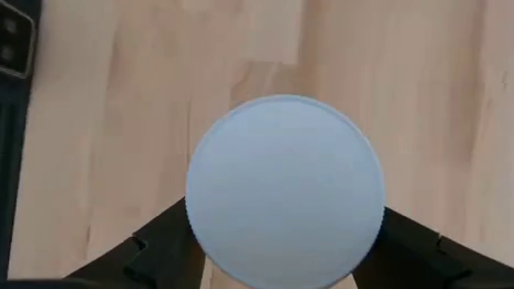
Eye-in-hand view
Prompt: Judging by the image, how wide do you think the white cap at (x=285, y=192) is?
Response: It measures about 45 mm.

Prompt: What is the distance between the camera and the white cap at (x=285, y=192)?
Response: I'd estimate 81 mm.

